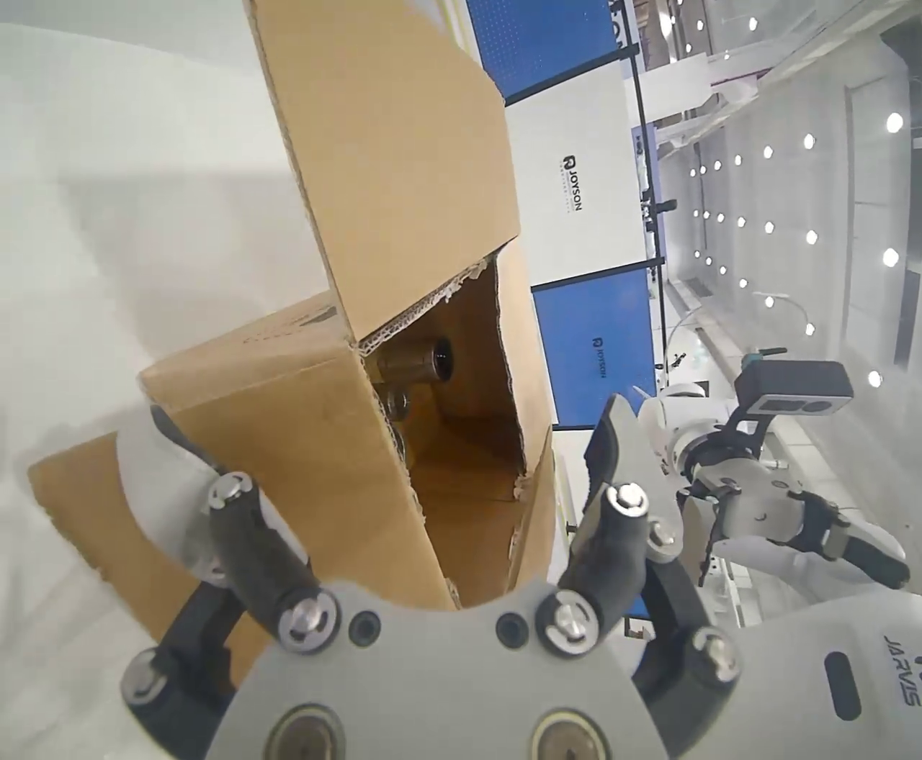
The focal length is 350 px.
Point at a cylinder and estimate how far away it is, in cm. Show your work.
Position in the image: (408, 363)
Endpoints: (377, 366), (453, 358)
Size in the image = sqrt((453 - 377)^2 + (366 - 358)^2) = 76 px
True size ≈ 8.3 cm
Depth = focal length * true size / size in the image = 350 * 8.3 / 76 = 38.2 cm
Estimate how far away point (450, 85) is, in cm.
16.5
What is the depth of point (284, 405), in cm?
12.3
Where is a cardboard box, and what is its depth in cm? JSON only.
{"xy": [392, 122], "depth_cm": 12.1}
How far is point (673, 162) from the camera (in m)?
5.57
